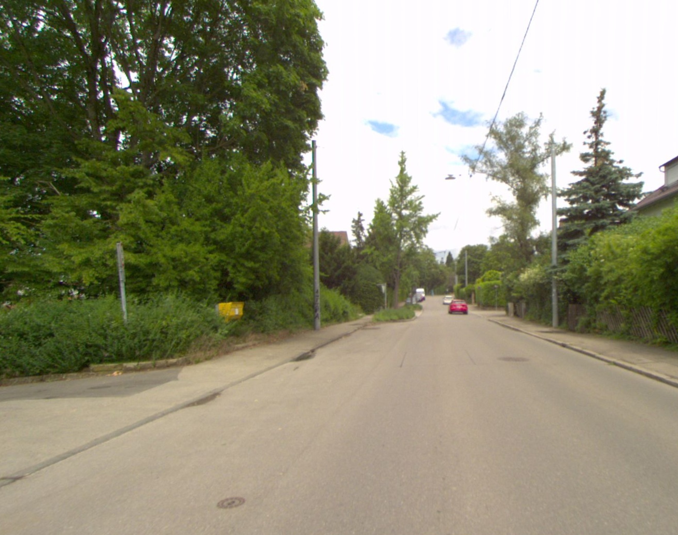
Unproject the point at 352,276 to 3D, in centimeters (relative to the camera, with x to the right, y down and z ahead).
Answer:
(140, 76, 3634)

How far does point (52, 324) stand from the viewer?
38.8ft

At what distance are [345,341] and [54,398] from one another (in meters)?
11.1

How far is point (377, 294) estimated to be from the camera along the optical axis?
177 ft

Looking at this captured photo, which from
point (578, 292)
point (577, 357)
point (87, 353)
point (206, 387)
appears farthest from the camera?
point (578, 292)

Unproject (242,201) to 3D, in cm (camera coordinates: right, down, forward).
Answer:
(-277, -201, 1566)

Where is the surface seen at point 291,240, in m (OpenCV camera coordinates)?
(-1.38, -0.87, 16.54)

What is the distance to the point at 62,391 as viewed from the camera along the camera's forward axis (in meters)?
10.4

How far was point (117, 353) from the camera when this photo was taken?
11272mm

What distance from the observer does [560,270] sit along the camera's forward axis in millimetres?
20813

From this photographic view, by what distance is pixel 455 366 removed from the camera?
36.0ft

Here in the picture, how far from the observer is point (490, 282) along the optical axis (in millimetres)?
51563

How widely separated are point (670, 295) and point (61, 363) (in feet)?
47.3

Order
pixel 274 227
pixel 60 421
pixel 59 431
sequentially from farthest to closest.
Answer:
1. pixel 274 227
2. pixel 60 421
3. pixel 59 431

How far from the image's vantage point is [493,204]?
3778cm

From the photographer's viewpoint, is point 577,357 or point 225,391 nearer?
point 225,391

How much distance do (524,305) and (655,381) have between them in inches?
974

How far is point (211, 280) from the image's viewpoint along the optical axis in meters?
14.7

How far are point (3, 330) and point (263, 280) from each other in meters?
7.36

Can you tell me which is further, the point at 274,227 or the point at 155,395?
the point at 274,227

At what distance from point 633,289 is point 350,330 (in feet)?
45.3

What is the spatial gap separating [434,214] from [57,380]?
93.3ft
